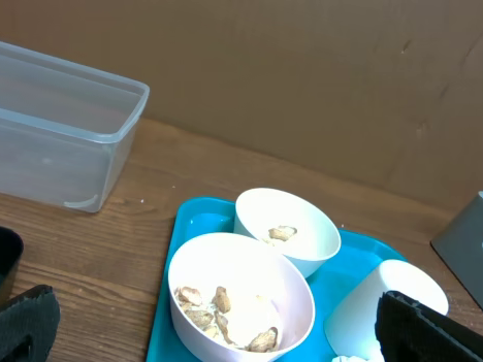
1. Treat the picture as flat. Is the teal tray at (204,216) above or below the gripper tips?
Above.
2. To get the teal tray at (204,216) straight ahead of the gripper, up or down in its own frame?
Down.
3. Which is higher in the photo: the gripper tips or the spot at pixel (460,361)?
The gripper tips.
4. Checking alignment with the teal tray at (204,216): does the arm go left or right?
Left.
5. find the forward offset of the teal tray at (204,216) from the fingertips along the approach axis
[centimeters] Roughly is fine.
Around 28 centimeters.
